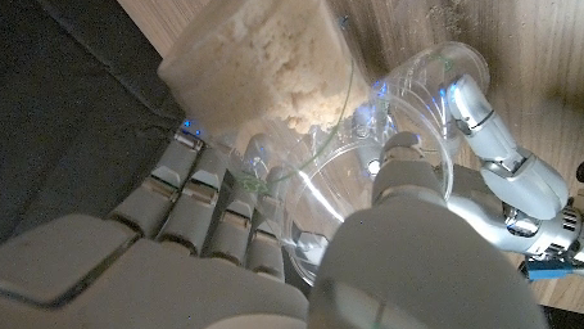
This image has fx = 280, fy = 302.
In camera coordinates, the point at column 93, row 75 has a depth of 37.7 cm.
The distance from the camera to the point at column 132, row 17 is 41.0 cm.
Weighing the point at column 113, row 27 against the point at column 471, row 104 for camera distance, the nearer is the point at column 471, row 104.
